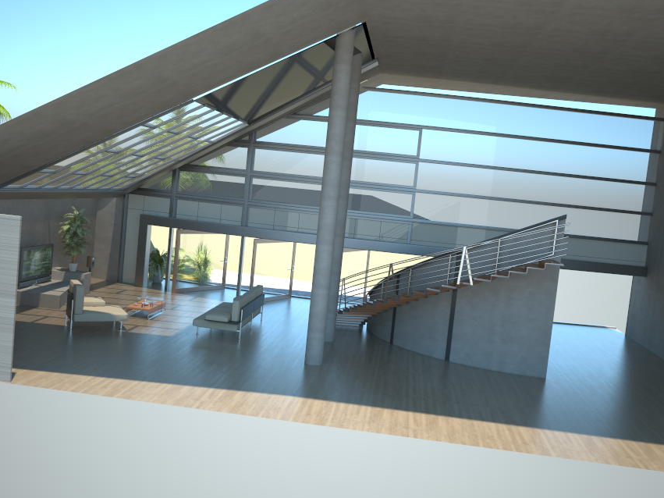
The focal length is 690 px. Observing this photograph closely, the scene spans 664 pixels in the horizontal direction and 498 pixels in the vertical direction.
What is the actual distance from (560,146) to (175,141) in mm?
11104

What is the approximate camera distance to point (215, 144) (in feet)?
65.2

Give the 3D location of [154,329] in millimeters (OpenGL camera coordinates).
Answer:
(-4166, -1880, -16325)

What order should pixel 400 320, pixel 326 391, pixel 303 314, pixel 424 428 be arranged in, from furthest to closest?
pixel 303 314 > pixel 400 320 > pixel 326 391 > pixel 424 428

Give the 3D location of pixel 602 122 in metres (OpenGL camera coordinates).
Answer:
(8.02, 3.76, -20.41)

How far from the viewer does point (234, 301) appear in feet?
52.4

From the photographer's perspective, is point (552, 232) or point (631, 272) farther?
point (631, 272)

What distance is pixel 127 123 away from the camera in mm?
14201

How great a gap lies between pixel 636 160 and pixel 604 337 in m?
5.42

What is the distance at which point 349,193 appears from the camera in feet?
67.2

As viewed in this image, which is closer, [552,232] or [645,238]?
[552,232]

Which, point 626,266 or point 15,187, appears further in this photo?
point 626,266

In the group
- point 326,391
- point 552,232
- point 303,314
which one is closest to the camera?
point 326,391

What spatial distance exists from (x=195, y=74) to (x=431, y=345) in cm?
813

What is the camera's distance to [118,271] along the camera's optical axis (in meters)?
22.3

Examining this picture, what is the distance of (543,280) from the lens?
1515 centimetres

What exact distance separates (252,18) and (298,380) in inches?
261

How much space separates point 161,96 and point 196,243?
900 centimetres

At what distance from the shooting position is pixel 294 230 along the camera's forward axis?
20.8 m

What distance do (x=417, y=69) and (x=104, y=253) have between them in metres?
11.5

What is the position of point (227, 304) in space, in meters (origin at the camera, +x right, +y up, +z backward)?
(-2.76, -1.45, -18.31)

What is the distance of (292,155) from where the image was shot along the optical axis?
20609 millimetres

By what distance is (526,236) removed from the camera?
49.7 feet
